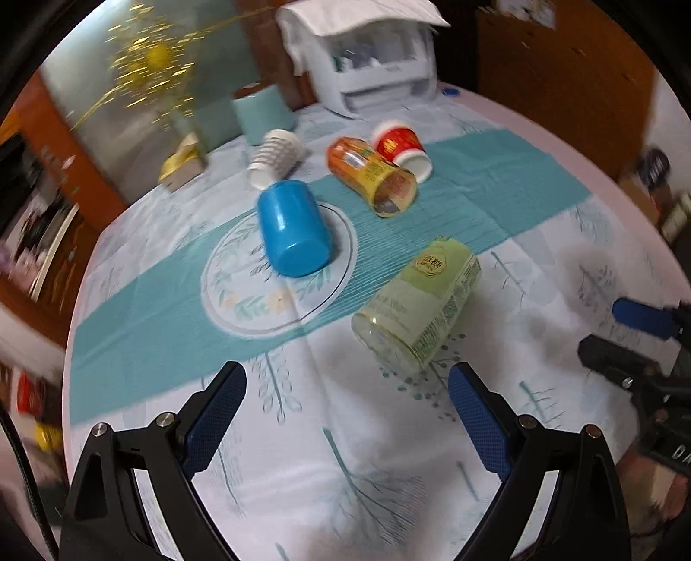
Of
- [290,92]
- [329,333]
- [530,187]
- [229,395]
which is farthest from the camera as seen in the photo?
[290,92]

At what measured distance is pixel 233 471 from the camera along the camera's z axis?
0.187m

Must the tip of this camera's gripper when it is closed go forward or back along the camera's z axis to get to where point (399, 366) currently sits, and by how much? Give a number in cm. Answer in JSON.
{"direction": "forward", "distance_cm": 7.7}

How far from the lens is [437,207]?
29.9cm

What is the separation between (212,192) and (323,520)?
0.515m

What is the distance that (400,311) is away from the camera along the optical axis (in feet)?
0.559

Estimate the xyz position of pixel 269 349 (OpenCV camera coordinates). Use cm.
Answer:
(-7.1, 5.4, 24.5)

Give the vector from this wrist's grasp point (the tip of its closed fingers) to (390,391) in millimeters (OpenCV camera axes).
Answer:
(39, 46, 74)

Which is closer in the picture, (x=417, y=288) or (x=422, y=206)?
(x=417, y=288)

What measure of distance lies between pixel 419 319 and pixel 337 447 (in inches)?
4.79

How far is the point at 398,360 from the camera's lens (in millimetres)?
197

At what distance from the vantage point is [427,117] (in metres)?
0.438

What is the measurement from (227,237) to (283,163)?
0.457 feet

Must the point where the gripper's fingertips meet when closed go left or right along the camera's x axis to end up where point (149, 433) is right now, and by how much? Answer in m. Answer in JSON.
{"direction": "left", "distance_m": 0.061}

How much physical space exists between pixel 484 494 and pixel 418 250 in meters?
0.243

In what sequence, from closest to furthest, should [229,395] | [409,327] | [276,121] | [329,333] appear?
[229,395], [409,327], [329,333], [276,121]

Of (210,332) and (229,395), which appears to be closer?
(229,395)

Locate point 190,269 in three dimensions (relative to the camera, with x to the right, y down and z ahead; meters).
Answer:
(-0.216, -0.033, 0.330)

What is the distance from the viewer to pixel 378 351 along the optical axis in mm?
221

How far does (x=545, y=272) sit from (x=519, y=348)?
9.9 centimetres

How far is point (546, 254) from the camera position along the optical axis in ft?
0.774

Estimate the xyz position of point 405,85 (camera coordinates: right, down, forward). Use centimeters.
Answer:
(13.7, -45.7, 44.4)

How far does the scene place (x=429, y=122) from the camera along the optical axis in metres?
0.424

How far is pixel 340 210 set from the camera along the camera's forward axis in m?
0.326

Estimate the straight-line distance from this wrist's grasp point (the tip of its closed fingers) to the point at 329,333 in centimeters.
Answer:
11.3

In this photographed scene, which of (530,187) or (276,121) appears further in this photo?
(276,121)

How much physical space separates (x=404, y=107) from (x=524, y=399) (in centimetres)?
59.2
